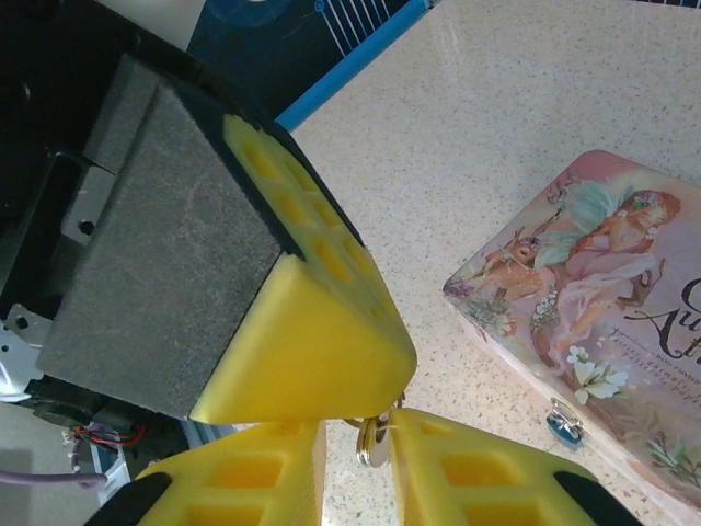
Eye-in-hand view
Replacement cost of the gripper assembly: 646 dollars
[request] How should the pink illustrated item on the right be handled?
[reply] It should be lifted gently by its edges so that the printed artwork is not scratched.
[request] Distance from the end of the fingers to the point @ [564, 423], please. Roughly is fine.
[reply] 10 in
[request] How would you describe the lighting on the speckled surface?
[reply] The speckled surface is brightly lit, whereas the machinery at the upper left is much darker.
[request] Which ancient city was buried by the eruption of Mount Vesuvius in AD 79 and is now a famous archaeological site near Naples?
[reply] Pompeii
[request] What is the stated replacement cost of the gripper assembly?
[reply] The stated replacement cost of the gripper assembly is 646 dollars.
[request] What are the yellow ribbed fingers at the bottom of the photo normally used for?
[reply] Gripping and holding objects
